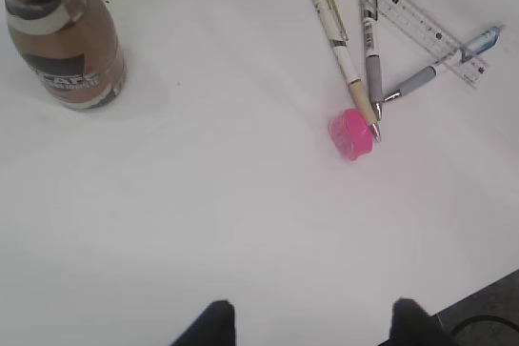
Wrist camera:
<question>Suppose this photo were printed on window glass so it reads correctly from indoors. Seen from indoors, is the coffee bottle @ <64, 35> to the right or left of the pink sharpener?
(a) right
(b) left</question>
<answer>b</answer>
<question>Splitting the image down the middle and listing items per half, on which half's list, right or left, does the coffee bottle @ <64, 35> appear?
(a) left
(b) right</question>
<answer>a</answer>
<question>Which has less clearance from the photo's top edge, the pink sharpener or the coffee bottle @ <64, 35>?
(a) the pink sharpener
(b) the coffee bottle</question>
<answer>b</answer>
